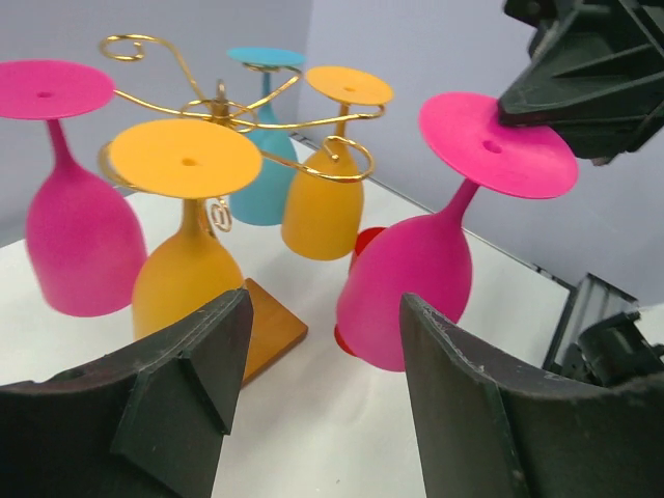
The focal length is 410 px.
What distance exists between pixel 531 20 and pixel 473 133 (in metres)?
0.16

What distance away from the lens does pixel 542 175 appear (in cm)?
17.0

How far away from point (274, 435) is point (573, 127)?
411 mm

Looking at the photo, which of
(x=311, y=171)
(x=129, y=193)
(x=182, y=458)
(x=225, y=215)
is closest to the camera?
(x=182, y=458)

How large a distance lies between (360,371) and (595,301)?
480 mm

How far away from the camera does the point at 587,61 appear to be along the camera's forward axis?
21.1cm

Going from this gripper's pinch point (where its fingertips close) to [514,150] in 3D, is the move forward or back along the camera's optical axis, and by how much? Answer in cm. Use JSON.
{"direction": "forward", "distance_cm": 3.2}

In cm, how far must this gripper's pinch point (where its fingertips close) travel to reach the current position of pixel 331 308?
45.5

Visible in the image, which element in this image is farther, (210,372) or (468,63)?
(468,63)

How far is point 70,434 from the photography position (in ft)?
0.17

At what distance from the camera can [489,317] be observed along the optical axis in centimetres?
64.7

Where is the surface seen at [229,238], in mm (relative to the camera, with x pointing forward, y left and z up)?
(670, 176, 24)

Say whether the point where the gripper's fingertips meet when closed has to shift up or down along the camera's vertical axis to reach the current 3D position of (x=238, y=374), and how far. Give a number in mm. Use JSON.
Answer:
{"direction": "down", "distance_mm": 23}

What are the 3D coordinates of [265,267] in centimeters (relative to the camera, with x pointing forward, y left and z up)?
(63.7, 11.2, -2.2)

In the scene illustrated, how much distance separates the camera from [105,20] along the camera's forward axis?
551 mm

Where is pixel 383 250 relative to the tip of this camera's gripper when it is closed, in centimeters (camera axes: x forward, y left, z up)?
(10.2, -3.4, 1.8)

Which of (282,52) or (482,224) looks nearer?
(282,52)

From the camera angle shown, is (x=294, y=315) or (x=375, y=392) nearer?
(x=375, y=392)

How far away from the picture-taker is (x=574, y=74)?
0.661ft

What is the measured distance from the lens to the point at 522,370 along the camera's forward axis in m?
0.08

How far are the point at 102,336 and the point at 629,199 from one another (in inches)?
32.37

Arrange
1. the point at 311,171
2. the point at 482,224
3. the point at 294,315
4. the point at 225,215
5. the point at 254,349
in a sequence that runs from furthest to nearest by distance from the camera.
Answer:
the point at 482,224 → the point at 294,315 → the point at 254,349 → the point at 225,215 → the point at 311,171

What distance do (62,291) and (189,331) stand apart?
25.9 centimetres

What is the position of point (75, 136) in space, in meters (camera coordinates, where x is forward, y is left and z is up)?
(0.609, 0.396, 0.177)

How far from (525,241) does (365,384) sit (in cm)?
48.9

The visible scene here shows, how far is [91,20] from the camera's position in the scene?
53.9 cm

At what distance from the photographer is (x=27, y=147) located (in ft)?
1.85
